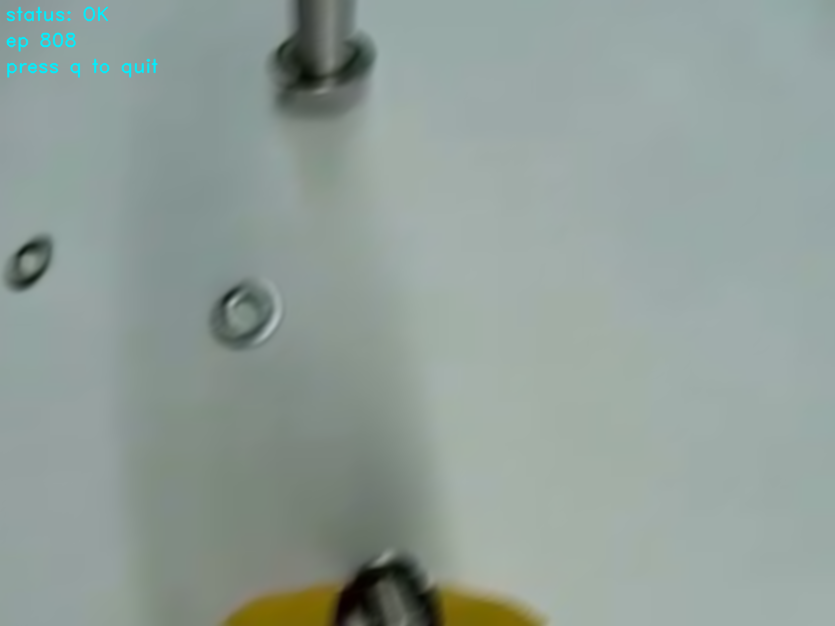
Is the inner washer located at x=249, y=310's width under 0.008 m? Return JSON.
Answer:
{"result": false}
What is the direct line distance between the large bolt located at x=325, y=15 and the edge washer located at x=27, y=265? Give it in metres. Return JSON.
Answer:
{"result_m": 0.132}
